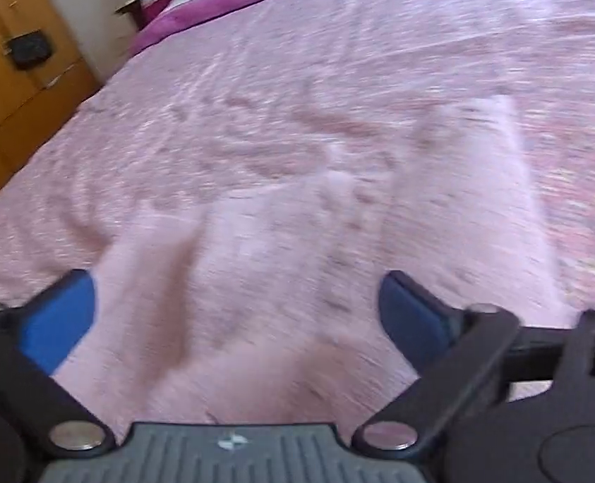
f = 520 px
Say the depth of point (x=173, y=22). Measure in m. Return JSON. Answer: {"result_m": 1.224}
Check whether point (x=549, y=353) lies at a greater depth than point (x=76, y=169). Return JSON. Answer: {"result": false}
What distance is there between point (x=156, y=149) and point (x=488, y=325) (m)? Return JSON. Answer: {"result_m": 0.569}
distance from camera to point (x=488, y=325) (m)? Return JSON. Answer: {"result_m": 0.093}
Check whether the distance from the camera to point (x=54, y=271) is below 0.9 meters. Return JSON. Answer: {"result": true}
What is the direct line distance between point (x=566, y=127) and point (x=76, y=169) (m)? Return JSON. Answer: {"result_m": 0.611}
